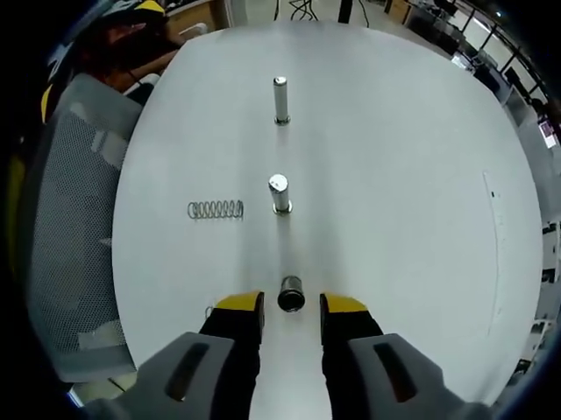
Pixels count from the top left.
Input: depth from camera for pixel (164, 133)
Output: About 18.8 centimetres.
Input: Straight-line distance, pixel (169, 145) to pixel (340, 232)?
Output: Straight line: 21.7 centimetres.
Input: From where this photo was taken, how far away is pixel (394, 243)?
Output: Close to 15.5 centimetres.
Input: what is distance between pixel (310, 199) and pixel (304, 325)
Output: Best guess: 11.4 centimetres.
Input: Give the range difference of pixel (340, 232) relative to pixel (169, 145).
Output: Roughly -2.5 centimetres.
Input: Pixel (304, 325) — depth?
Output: It's about 14.1 centimetres away.
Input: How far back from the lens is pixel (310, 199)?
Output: Close to 16.5 centimetres.
